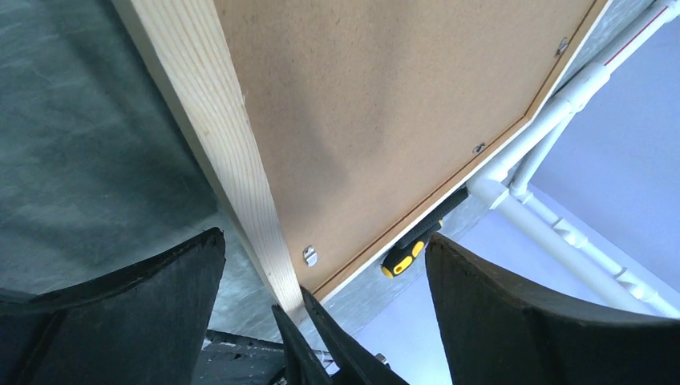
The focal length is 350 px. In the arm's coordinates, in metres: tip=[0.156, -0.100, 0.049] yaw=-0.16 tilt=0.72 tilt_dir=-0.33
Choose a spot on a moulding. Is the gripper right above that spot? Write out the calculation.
Moulding: at (216, 144)
Spot straight below the gripper: (277, 183)
Offset right in the image ≈ -0.020 m
Offset up in the image ≈ 0.051 m
Image right, in the arm's axes = (cos(yaw), sin(yaw)) = (cos(-0.16), sin(-0.16)) = (0.987, -0.159)
Image up, in the arm's axes = (-sin(yaw), cos(yaw)) = (0.159, 0.987)
Move = offset right × image right + offset up × image up = -0.020 × (0.987, -0.159) + 0.051 × (0.159, 0.987) = (-0.012, 0.054) m
Target = tip + move = (0.156, -0.100) + (-0.012, 0.054) = (0.144, -0.046) m
Distance to move = √((-0.012)² + 0.054²) = 0.055 m
Lined up (within 0.02 m)? 0.055 ≥ 0.02, so no
